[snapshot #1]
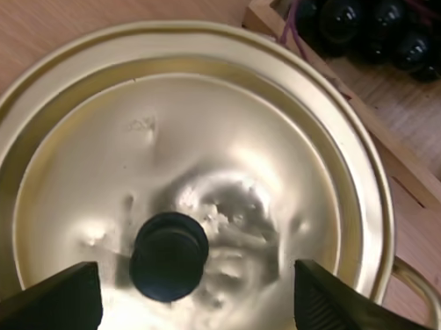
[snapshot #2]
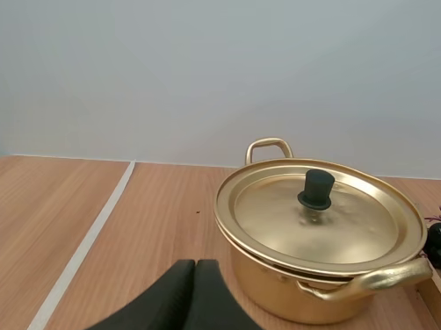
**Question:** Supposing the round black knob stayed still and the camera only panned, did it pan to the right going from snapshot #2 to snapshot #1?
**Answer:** yes

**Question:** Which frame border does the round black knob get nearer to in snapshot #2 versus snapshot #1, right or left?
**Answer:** right

